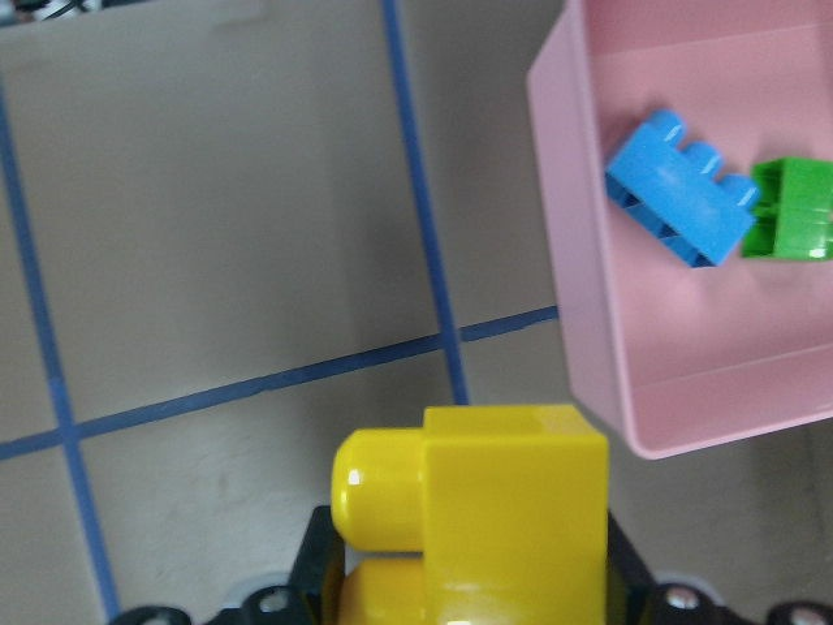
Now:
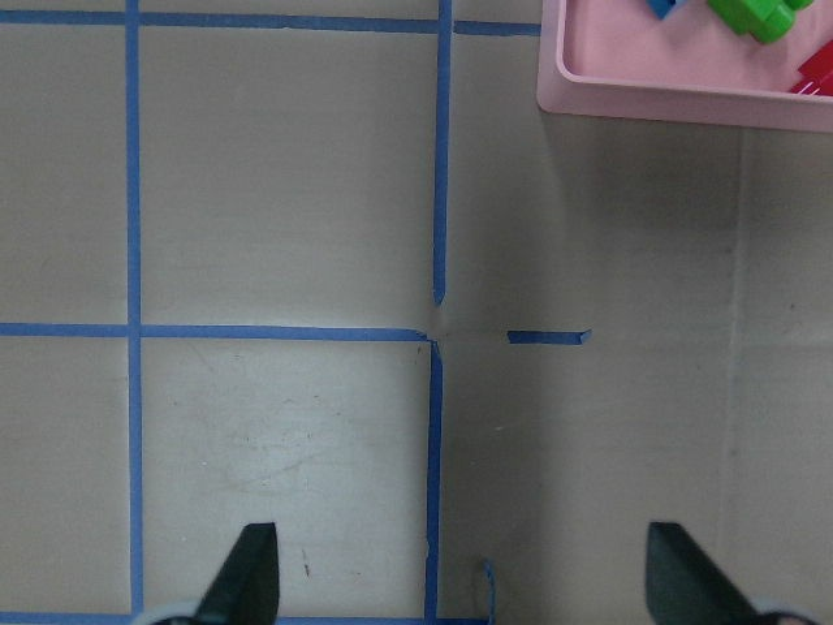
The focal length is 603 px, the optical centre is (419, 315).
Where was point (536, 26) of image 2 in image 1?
[552, 309]
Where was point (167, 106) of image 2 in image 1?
[140, 523]
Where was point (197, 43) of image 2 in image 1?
[158, 440]
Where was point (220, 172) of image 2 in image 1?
[227, 580]
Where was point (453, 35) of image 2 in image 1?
[462, 345]
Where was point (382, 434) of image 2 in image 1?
out of view
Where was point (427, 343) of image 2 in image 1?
out of view
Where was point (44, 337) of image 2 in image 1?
out of view
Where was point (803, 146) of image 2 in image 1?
out of view
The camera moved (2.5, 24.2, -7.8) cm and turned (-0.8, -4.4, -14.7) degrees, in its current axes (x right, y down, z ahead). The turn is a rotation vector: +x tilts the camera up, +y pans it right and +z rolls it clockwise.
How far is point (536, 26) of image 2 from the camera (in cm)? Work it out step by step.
Same point in image 1: (552, 309)
Lens distortion: small
Without the rotation = (552, 309) rotated by (0.8, 4.4, 14.7) degrees = (599, 341)
Parallax in y = 341 - 26 = 315 px
Pixels from centre = 341 - 315 = 26 px
Depth = (focal length * move down - pixels from centre * move ahead) / parallax = (603 * 24.2 - 26 * (-7.8)) / 315 = (14592.6 - (-202.8)) / 315 = 14795.4 / 315 = 47.0 cm
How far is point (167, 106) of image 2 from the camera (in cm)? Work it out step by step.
Same point in image 1: (140, 523)
Lens distortion: small
Without the rotation = (140, 523) rotated by (0.8, 4.4, 14.7) degrees = (155, 438)
Parallax in y = 438 - 106 = 332 px
Pixels from centre = 438 - 315 = 123 px
Depth = (focal length * move down - pixels from centre * move ahead) / parallax = (603 * 24.2 - 123 * (-7.8)) / 332 = (14592.6 - (-959.4)) / 332 = 15552 / 332 = 46.8 cm
